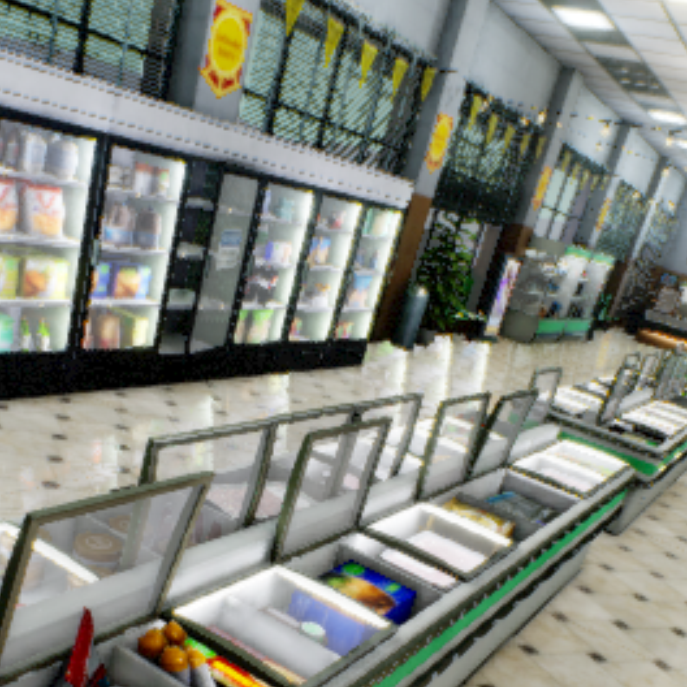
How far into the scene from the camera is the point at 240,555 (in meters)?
2.65

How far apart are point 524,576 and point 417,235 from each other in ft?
32.8

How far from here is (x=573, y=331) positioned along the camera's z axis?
20.7 m

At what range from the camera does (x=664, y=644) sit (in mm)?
4996

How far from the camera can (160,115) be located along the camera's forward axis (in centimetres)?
681

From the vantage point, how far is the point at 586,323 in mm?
21588

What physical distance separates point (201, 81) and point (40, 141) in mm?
2759

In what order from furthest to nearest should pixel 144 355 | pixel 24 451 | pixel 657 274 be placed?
pixel 657 274
pixel 144 355
pixel 24 451

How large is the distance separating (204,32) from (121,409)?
374 cm

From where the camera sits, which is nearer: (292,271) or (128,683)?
(128,683)

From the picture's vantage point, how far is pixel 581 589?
217 inches

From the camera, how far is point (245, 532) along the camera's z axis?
2.79 meters

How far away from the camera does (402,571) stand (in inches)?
131

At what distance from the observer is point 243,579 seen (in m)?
2.59

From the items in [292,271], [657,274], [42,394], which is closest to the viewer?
[42,394]

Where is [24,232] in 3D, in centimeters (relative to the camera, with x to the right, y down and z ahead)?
(-234, -75, 623)

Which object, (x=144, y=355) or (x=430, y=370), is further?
(x=430, y=370)

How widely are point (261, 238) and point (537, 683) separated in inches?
236

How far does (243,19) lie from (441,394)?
187 inches

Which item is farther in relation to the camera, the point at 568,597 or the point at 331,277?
the point at 331,277

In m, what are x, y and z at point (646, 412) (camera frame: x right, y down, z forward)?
(2.95, 0.75, 8.44)

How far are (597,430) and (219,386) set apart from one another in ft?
11.7

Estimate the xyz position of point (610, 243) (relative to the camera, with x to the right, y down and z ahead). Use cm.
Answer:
(713, -241, 2423)
